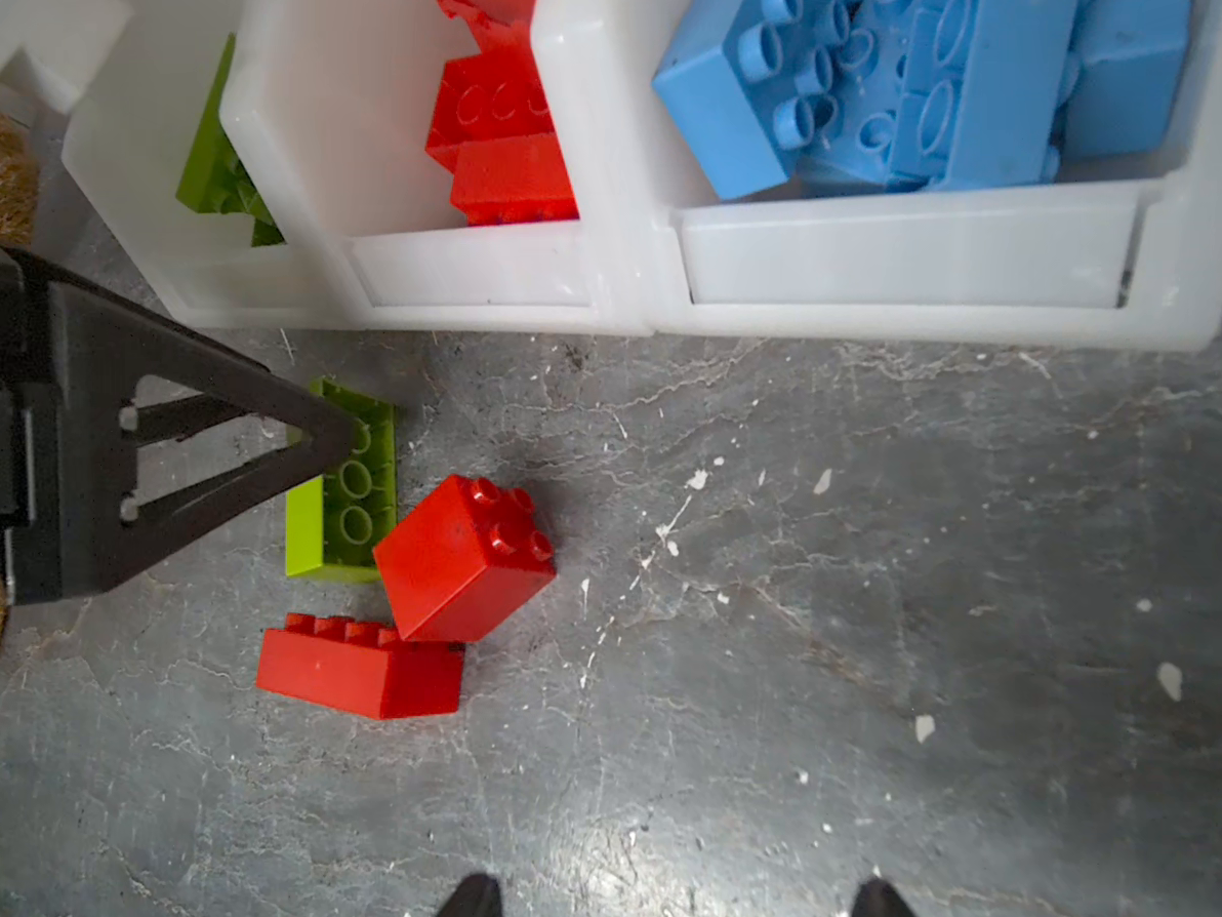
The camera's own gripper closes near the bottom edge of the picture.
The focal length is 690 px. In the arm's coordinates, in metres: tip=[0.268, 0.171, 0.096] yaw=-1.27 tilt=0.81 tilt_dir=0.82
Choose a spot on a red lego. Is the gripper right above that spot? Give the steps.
Red lego: pixel (463, 559)
Where the gripper would land: (852, 810)
Error right in the image ~ -0.100 m
Error up in the image ~ 0.059 m
Image right, in the arm's axes = (cos(yaw), sin(yaw)) = (cos(-1.27), sin(-1.27)) = (0.296, -0.955)
Image up, in the arm's axes = (-sin(yaw), cos(yaw)) = (0.955, 0.296)
Move = error right * image right + error up * image up = -0.100 * (0.296, -0.955) + 0.059 * (0.955, 0.296) = (0.027, 0.113) m
New position = tip + move = (0.268, 0.171) + (0.027, 0.113) = (0.295, 0.284) m
Length of the move = sqrt(0.027**2 + 0.113**2) = 0.116 m
Lined up (within 0.02 m)? 0.116 >= 0.02, so no
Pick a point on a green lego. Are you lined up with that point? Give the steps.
Green lego: pixel (347, 504)
Where the gripper would land: (852, 810)
Error right in the image ~ -0.168 m
Error up in the image ~ 0.083 m
Image right, in the arm's axes = (cos(yaw), sin(yaw)) = (cos(-1.27), sin(-1.27)) = (0.296, -0.955)
Image up, in the arm's axes = (-sin(yaw), cos(yaw)) = (0.955, 0.296)
Move = error right * image right + error up * image up = -0.168 * (0.296, -0.955) + 0.083 * (0.955, 0.296) = (0.030, 0.185) m
New position = tip + move = (0.268, 0.171) + (0.030, 0.185) = (0.298, 0.356) m
Length of the move = sqrt(0.030**2 + 0.185**2) = 0.187 m
Lined up (within 0.02 m)? 0.187 >= 0.02, so no
